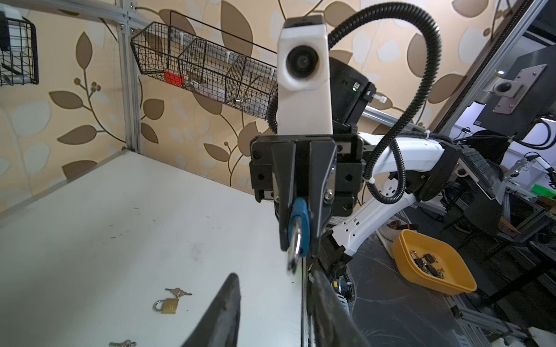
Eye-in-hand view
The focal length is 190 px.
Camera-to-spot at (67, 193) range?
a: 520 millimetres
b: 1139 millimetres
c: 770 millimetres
a
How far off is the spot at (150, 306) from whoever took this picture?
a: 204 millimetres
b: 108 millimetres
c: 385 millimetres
c
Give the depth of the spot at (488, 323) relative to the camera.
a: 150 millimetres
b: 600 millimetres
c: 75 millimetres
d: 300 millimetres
b
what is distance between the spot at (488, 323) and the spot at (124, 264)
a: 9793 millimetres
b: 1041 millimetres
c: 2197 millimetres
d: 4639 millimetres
b
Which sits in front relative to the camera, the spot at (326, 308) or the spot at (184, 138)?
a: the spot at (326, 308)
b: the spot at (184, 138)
a
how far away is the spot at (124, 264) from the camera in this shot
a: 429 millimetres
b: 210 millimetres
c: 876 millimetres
a
